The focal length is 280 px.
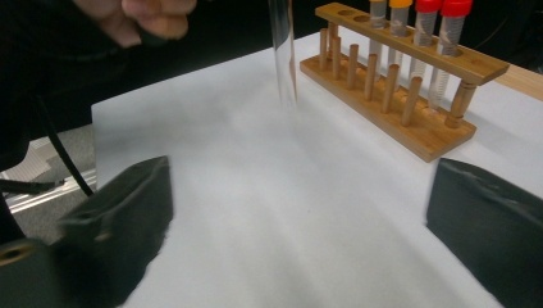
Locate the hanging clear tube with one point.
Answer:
(283, 58)

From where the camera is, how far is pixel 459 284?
0.653ft

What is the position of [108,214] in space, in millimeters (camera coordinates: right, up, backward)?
(-36, -13, -61)

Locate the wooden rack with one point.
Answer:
(410,82)

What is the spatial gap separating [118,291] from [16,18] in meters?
0.259

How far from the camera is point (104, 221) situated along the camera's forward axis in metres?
0.059

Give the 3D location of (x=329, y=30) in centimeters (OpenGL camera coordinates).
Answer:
(8.2, 17.1, -38.2)

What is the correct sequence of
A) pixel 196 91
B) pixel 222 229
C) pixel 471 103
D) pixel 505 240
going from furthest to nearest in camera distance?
1. pixel 196 91
2. pixel 471 103
3. pixel 222 229
4. pixel 505 240

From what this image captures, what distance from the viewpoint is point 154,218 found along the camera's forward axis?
0.255 feet

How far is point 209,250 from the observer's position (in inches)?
9.40

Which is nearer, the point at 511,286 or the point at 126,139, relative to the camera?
the point at 511,286

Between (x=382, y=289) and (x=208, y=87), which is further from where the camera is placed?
(x=208, y=87)

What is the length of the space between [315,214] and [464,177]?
188 millimetres

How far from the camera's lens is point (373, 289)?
20.3cm

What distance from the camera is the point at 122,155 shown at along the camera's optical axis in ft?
1.114

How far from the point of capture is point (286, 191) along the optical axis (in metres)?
0.275

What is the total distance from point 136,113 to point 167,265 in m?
0.252

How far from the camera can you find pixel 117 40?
236 mm

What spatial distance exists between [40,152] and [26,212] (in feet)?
1.205
